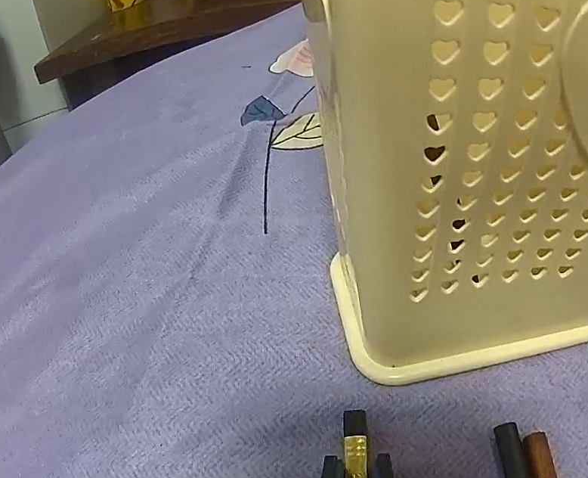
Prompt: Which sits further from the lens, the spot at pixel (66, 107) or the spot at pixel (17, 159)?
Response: The spot at pixel (66, 107) is the more distant one.

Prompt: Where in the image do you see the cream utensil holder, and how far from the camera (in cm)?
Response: (546, 131), 8.1 cm

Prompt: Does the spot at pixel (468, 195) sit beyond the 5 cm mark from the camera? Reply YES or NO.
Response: YES

